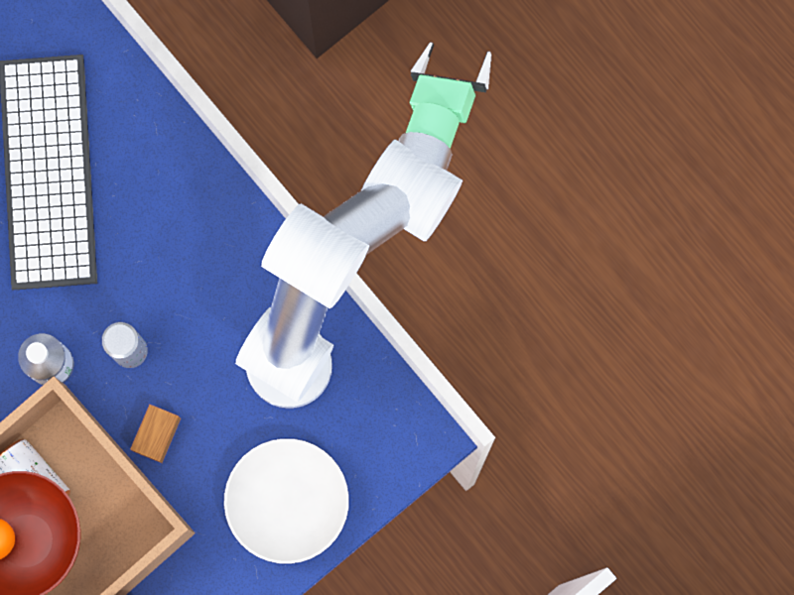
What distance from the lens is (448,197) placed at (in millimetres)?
3125

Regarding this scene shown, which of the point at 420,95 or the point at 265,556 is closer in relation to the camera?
the point at 420,95

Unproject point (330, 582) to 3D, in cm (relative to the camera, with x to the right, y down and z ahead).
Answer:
(-12.7, 54.0, 442.7)

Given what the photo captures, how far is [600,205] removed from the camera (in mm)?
4531

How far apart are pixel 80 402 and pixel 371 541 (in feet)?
3.41

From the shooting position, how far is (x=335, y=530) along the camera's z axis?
3.48m

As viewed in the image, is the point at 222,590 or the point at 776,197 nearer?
the point at 222,590

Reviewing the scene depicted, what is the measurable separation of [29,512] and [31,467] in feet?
0.22

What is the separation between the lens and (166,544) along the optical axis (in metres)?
3.39

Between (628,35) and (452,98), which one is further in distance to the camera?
(628,35)

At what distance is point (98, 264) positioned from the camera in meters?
3.57

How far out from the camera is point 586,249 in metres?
4.52

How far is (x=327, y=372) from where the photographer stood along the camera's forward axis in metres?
3.51

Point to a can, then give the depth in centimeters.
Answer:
[124, 345], 342.0 centimeters

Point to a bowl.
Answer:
[286,501]

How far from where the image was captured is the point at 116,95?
11.848 feet

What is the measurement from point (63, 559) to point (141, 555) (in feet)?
0.46

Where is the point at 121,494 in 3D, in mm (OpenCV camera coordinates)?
(-414, 296, 3519)

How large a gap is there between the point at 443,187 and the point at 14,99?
81.5cm
